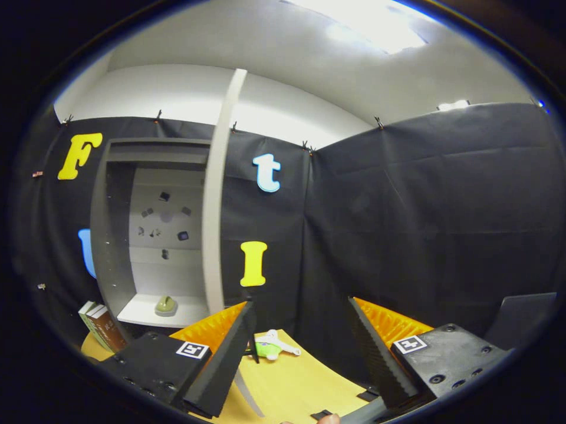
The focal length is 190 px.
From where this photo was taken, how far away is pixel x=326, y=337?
888 millimeters
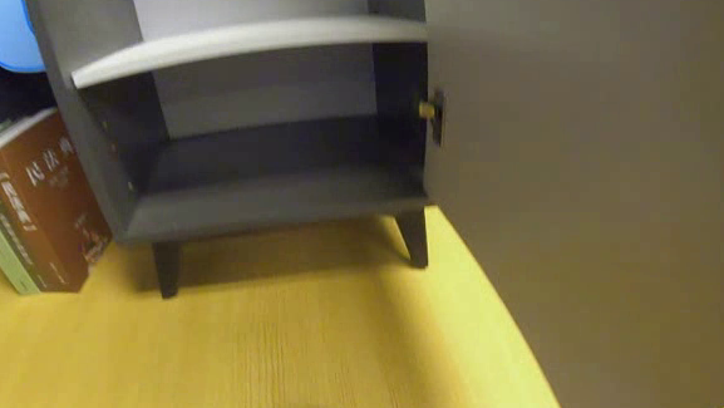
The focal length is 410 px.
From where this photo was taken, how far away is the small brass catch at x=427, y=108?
384 millimeters
